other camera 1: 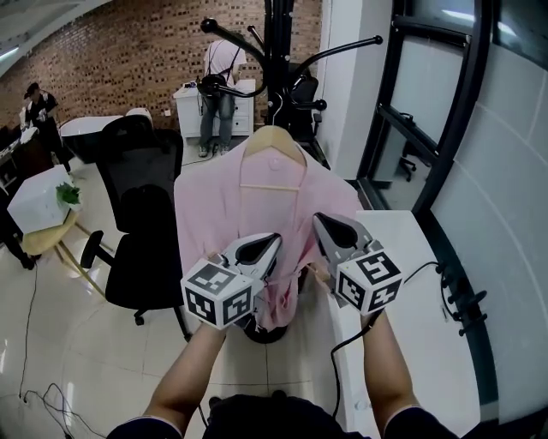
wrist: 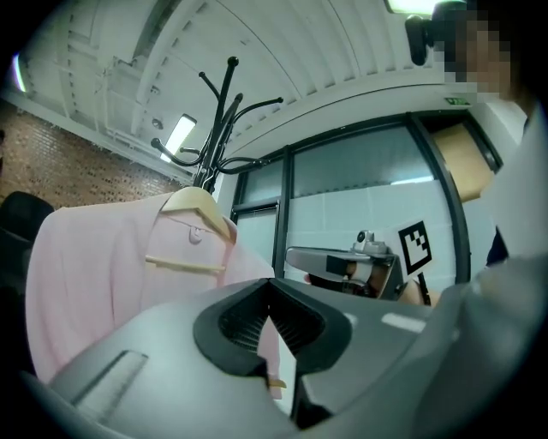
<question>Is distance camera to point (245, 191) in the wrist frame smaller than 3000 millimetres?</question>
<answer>yes</answer>
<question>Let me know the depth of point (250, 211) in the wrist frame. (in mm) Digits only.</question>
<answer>1796</answer>
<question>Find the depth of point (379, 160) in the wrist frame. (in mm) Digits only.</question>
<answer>1008</answer>
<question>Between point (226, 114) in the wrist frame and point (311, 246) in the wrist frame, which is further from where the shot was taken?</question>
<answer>point (311, 246) in the wrist frame</answer>
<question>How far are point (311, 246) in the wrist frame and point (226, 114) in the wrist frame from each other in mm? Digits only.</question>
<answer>1180</answer>
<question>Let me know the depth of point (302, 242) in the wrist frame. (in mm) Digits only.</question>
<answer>1260</answer>
